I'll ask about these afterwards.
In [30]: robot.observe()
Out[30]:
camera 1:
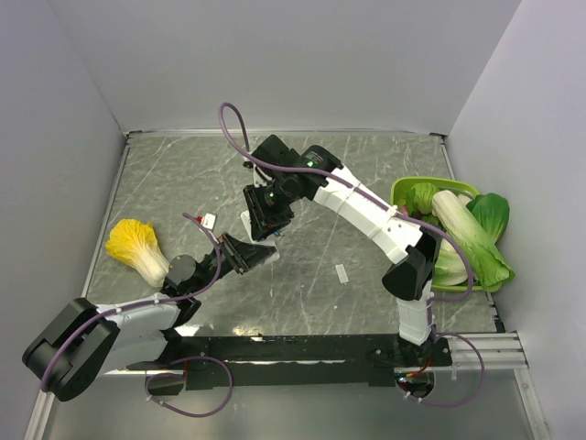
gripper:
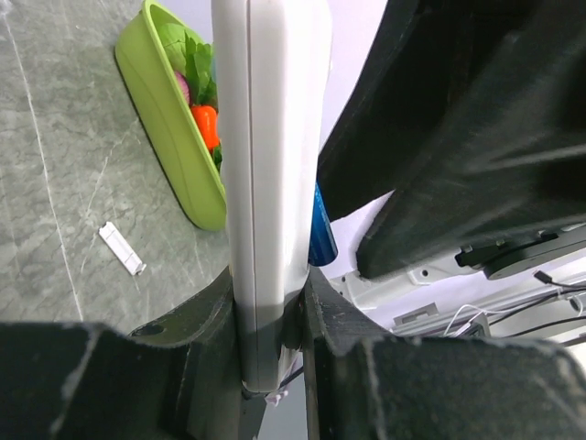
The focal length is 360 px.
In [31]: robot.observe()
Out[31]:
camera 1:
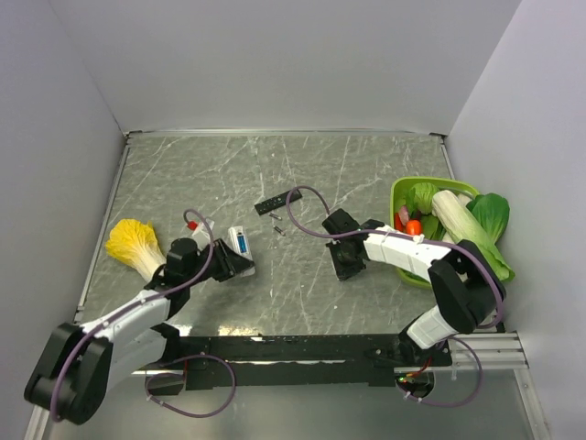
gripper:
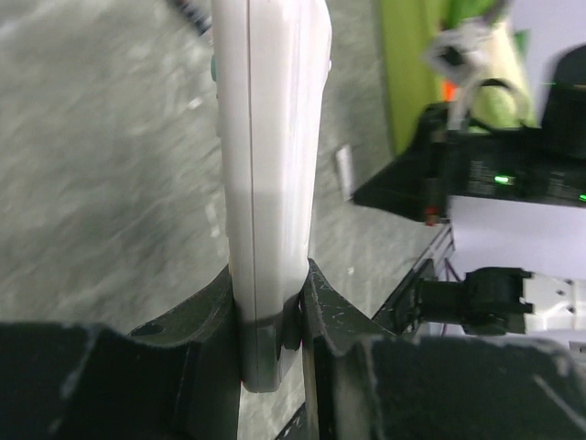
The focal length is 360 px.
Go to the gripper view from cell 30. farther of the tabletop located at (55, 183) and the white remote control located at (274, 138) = The tabletop.
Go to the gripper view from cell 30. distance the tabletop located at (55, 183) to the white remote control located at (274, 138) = 0.324 m.
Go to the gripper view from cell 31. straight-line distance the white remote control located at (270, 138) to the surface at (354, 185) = 0.354 m.
